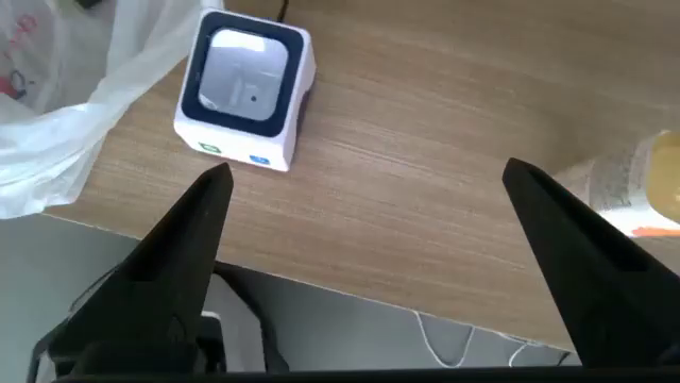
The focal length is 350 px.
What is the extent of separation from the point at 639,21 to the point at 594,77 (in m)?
0.085

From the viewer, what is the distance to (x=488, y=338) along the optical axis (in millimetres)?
1045

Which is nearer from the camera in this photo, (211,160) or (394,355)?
(211,160)

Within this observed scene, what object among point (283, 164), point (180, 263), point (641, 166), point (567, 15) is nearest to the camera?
point (180, 263)

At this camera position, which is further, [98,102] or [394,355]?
[394,355]

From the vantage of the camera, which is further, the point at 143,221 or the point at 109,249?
the point at 109,249

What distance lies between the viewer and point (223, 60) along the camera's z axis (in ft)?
0.920

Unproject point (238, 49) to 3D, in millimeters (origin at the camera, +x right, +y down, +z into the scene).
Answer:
(-81, -113, 280)

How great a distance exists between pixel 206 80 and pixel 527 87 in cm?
31.3

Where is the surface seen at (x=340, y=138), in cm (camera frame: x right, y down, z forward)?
(0.2, -4.9, 34.2)

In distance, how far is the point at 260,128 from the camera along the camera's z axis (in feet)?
0.913

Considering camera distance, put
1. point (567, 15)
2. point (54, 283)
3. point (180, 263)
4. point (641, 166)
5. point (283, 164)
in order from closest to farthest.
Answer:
point (180, 263) < point (641, 166) < point (283, 164) < point (567, 15) < point (54, 283)

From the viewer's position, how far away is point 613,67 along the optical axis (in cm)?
36.6

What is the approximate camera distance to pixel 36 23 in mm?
342

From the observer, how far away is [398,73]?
353 millimetres

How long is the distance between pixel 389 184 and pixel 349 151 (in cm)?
5.1

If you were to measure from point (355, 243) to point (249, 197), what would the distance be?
110mm

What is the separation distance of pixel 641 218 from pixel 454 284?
15.5 centimetres

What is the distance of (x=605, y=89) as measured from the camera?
0.362 meters

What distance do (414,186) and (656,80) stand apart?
0.945 ft

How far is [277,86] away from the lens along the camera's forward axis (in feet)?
0.918

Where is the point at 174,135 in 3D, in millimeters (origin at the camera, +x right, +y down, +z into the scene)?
(-158, -52, 336)

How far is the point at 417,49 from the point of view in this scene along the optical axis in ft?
1.173
